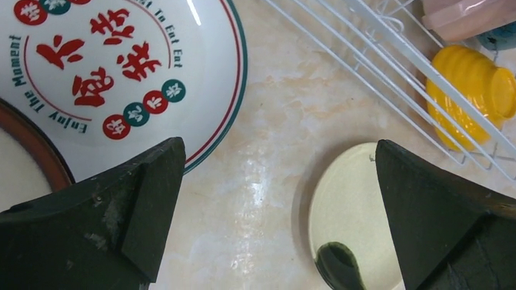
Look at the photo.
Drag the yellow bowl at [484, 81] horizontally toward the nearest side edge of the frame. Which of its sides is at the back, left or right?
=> Left
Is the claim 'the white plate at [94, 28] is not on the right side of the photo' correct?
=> Yes
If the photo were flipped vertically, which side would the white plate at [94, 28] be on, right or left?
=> Left
